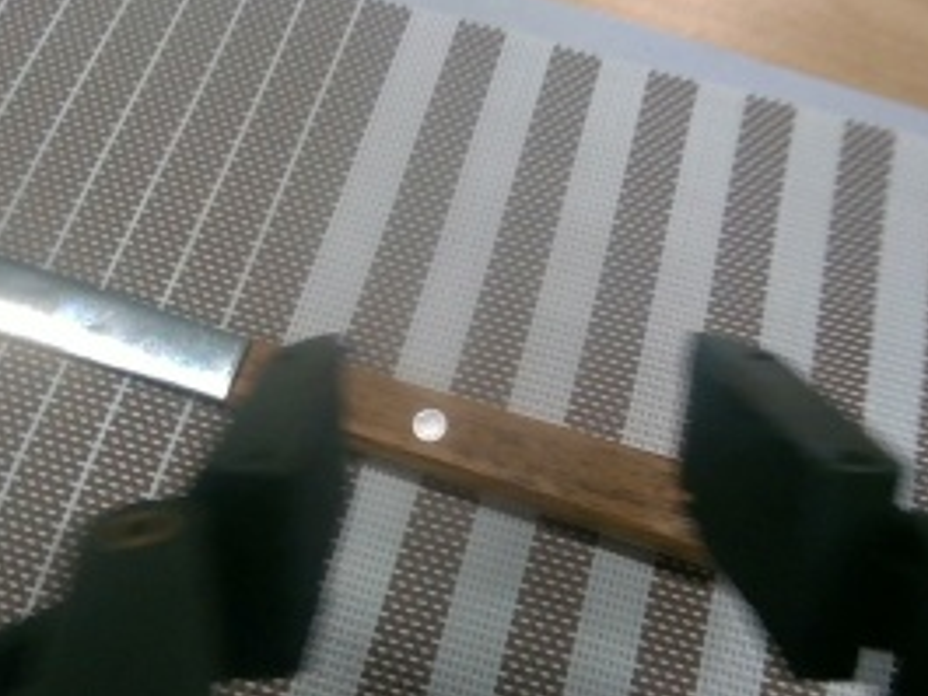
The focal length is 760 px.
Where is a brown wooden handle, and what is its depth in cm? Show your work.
Location: (600, 484)
Opposite edges: (516, 502), (541, 421)
Size in pixels = sqrt((541 - 516)**2 + (502 - 421)**2) = 85 px
Physical size ~ 1.4 cm
Depth = focal length * physical size / size in pixels = 760 * 1.4 / 85 = 12.5 cm
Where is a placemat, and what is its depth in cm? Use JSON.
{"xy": [309, 159], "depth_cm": 16.1}
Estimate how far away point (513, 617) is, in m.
0.134
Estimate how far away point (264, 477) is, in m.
0.070
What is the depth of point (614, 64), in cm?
17.2
